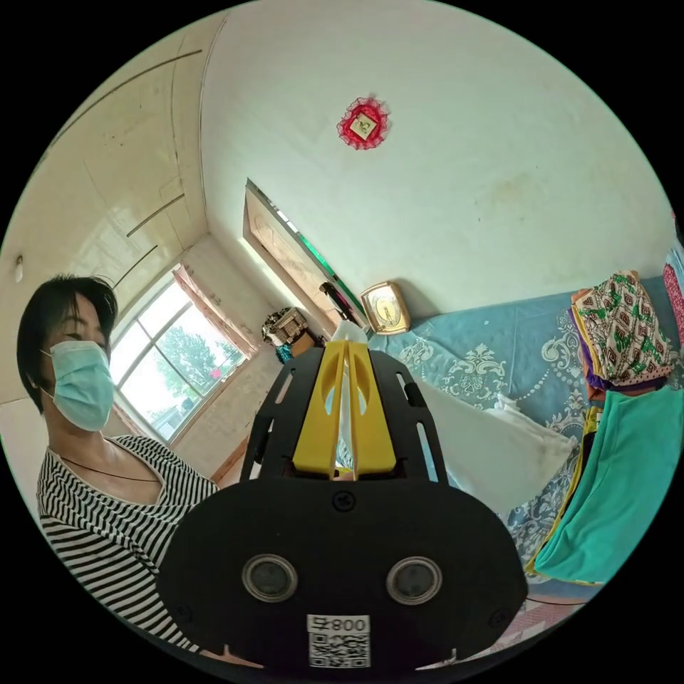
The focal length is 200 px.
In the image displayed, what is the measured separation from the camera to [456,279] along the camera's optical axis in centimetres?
99.3

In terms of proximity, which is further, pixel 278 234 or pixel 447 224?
pixel 278 234

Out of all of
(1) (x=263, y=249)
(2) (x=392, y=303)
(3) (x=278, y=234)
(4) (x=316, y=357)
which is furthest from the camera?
(1) (x=263, y=249)

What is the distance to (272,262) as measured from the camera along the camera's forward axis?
98.79 inches

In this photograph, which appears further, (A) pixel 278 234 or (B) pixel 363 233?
(A) pixel 278 234

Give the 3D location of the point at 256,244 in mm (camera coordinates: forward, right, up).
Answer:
(2387, -1188, 1422)

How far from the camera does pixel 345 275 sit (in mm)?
1671

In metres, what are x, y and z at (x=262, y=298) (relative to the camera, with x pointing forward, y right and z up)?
(3.514, -1.502, 0.912)

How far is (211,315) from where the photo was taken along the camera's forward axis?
3.080m

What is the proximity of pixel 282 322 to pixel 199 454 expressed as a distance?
3085 mm

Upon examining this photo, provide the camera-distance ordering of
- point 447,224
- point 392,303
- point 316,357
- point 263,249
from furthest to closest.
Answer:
point 263,249 > point 392,303 > point 447,224 > point 316,357

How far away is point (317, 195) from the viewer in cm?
115.8

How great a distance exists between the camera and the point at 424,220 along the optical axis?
33.93 inches

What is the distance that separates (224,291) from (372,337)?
119.64 inches

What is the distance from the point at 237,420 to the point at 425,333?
11.741 ft

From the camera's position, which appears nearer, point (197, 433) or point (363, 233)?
point (363, 233)

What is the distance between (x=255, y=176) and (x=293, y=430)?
215.1 centimetres

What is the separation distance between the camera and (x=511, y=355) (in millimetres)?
636

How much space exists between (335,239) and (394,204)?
614mm

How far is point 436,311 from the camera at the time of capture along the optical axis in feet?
4.189

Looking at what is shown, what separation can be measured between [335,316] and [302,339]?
0.897 meters

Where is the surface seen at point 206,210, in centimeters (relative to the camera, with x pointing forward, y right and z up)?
(245.6, -231.9, 233.8)

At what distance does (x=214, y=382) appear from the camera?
3369 millimetres
